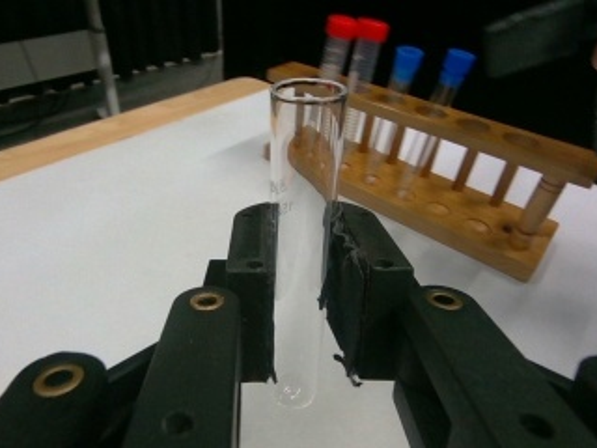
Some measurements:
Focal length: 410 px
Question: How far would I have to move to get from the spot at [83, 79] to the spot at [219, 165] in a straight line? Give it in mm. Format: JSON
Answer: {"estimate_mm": 2012}

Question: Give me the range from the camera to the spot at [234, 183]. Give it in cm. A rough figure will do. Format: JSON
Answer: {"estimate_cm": 35}

